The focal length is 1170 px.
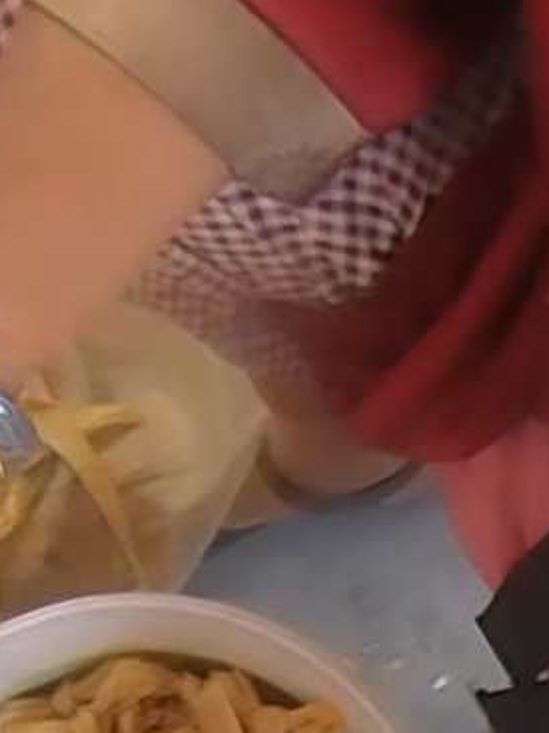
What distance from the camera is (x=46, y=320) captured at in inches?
10.32

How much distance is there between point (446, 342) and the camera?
0.41m

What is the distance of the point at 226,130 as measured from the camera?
0.960ft

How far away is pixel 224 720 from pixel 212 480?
20.4 centimetres

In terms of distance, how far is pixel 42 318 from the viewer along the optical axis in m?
0.26

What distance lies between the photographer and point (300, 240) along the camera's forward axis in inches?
15.77

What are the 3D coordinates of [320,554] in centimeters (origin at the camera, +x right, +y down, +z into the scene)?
(3.0, 12.2, 74.9)

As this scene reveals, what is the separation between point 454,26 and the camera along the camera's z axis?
0.33 m

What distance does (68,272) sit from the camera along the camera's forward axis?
0.862ft

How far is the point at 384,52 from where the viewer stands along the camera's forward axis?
1.034ft

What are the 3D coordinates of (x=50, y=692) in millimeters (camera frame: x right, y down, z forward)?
(-107, 155, 537)

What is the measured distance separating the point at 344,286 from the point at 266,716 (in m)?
0.21

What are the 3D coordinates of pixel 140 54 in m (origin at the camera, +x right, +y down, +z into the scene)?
(-0.030, -0.069, 0.275)

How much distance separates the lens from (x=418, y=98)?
332mm
